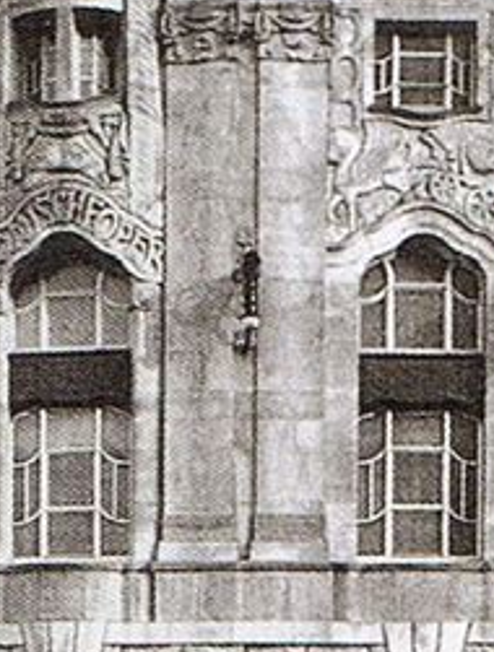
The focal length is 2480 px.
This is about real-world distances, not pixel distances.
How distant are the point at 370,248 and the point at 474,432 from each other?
2.32 m

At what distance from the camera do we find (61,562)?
88.4 ft

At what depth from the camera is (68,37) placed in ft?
89.4

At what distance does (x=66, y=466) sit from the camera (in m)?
27.5

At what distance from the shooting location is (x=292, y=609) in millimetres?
26890

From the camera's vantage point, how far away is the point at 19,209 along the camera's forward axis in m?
27.2

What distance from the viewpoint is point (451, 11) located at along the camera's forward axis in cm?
2775

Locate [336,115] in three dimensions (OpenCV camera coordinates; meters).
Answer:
(1.00, -2.34, 27.64)

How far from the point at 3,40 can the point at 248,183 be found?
3.18 metres

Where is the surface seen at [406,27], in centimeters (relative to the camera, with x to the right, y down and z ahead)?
(179, -335, 2790)

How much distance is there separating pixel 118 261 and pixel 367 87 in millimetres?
3412

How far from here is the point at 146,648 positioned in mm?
26840

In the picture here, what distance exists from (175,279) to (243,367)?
1233 millimetres

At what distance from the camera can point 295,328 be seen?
89.3ft

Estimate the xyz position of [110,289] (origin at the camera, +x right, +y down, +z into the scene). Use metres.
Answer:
(-1.52, -0.40, 27.60)

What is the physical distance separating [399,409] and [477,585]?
2.09 m

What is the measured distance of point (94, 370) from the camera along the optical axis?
27.4 metres

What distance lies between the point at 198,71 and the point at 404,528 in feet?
18.2
